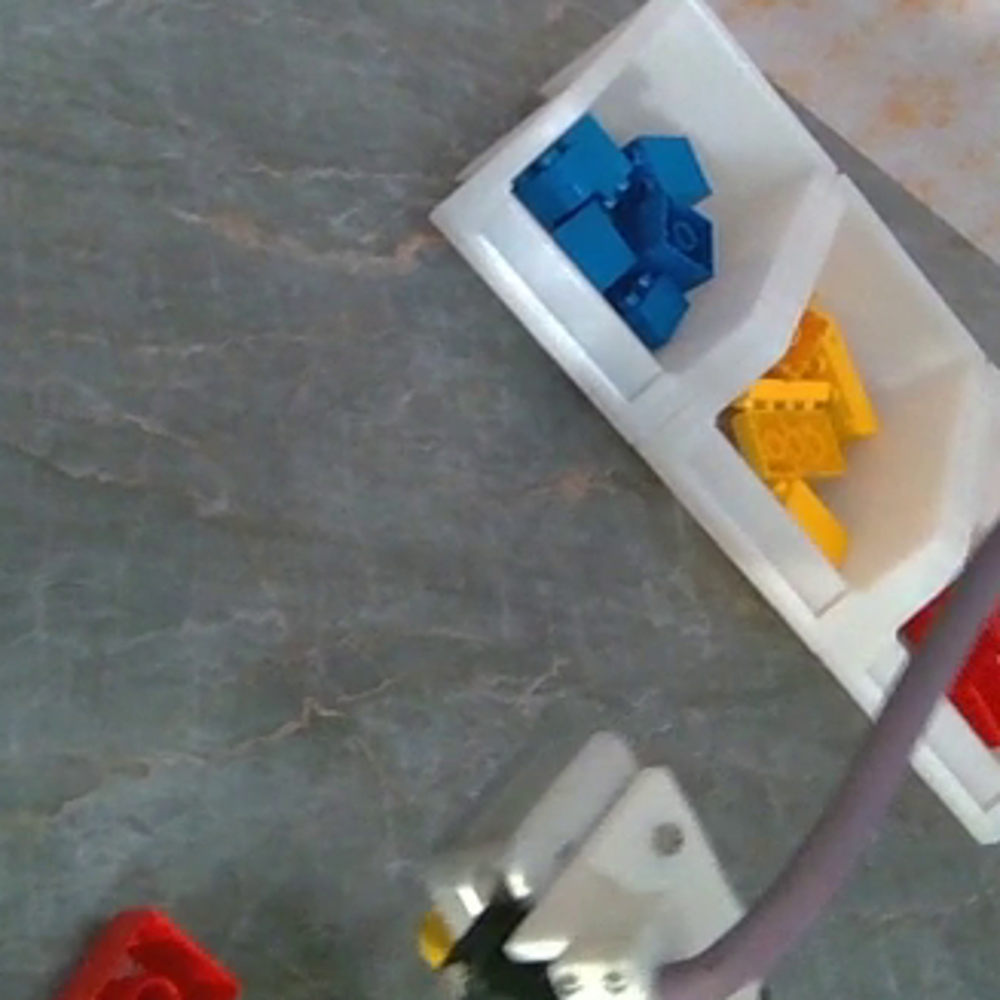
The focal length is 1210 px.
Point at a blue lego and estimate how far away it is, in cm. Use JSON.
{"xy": [665, 157], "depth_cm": 55.6}
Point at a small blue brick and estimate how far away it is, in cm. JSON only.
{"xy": [588, 240], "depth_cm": 49.3}
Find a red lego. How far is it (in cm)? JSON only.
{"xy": [148, 995], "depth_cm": 28.4}
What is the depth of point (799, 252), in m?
0.51
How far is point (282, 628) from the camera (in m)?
0.37
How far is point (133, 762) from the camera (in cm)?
32.1
